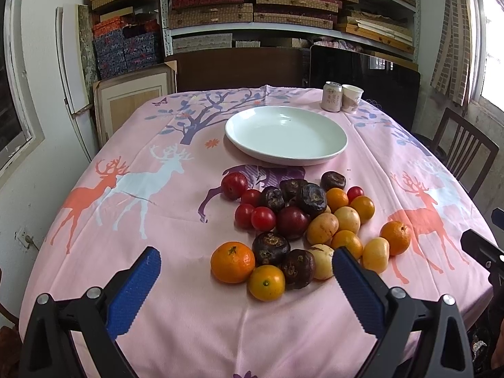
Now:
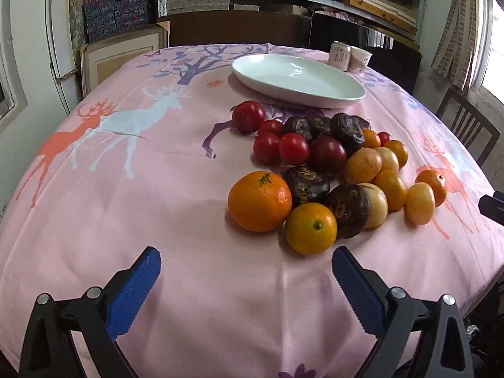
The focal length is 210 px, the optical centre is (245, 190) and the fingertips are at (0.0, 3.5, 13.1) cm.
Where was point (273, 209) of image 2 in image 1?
[238, 271]
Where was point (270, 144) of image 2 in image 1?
[246, 214]
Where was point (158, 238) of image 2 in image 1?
[164, 285]
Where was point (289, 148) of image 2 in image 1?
[258, 220]
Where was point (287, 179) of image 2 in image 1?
[255, 244]
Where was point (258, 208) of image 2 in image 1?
[228, 270]
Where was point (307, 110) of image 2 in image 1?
[289, 170]
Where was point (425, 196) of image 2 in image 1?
[378, 251]
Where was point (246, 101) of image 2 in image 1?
[234, 168]
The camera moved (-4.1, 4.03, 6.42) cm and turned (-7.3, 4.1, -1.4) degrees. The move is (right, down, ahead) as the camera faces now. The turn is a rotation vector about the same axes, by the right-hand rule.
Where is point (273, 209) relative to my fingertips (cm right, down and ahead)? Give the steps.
Match in image 1: (238, 271)
Lens distortion: small
Corrected for the turn = (238, 271) rotated by (7.3, -4.1, 1.4) degrees = (222, 242)
Parallax in x = 222 − 273 = -51 px
Pixels from centre = 222 − 245 = -23 px
Depth = (focal length × move right − pixels from centre × move ahead) ÷ parallax = (210 × (-4.1) − (-23) × 6.42) ÷ (-51) = (-861 − (-147.66)) ÷ (-51) = -713.34 ÷ (-51) = 14.0 cm
Right of the camera = (x − centre x) × depth ÷ focal length = (273 − 245) × 14.0 ÷ 210 = 1.9 cm
Down from the camera = (y − centre y) × depth ÷ focal length = (209 − 190) × 14.0 ÷ 210 = 1.3 cm
Offset = (right, down, depth) − fingertips = (1.9, 1.3, 14.0) − (0.0, 3.5, 13.1) = (1.9, -2.2, 0.9) cm
Would the fingertips close on that exact spot? no
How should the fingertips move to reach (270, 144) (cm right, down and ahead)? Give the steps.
Match in image 1: (246, 214)
Lens distortion: small
Corrected for the turn = (246, 214) rotated by (7.3, -4.1, 1.4) degrees = (231, 187)
Parallax in y = 187 − 144 = 43 px
Pixels from centre = 187 − 190 = -3 px
Depth = (focal length × move down − pixels from centre × move ahead) ÷ parallax = (210 × 4.03 − (-3) × 6.42) ÷ 43 = (846.3 − (-19.26)) ÷ 43 = 865.56 ÷ 43 = 20.1 cm
Right of the camera = (x − centre x) × depth ÷ focal length = (270 − 245) × 20.1 ÷ 210 = 2.4 cm
Down from the camera = (y − centre y) × depth ÷ focal length = (144 − 190) × 20.1 ÷ 210 = -4.4 cm
Offset = (right, down, depth) − fingertips = (2.4, -4.4, 20.1) − (0.0, 3.5, 13.1) = (2.4, -7.9, 7.0) cm
Would the fingertips close on that exact spot? no
